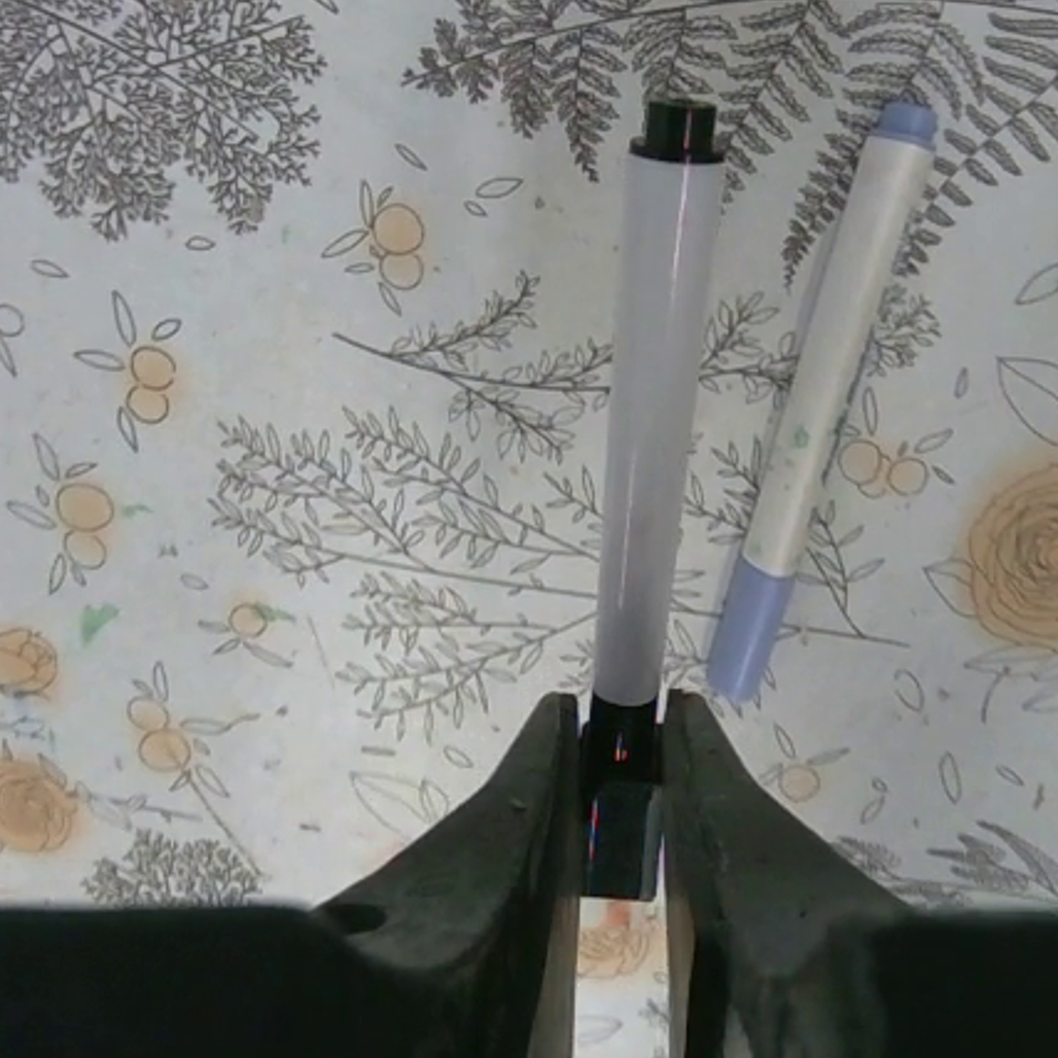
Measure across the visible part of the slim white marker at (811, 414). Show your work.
Physical span ≈ 12.4 cm
Edge pixels: (720, 693), (913, 104)
Span in the image = √((913 − 720)² + (693 − 104)²) = 620 px
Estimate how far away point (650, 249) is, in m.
0.120
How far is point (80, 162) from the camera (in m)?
0.212
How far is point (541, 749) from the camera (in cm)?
11.7
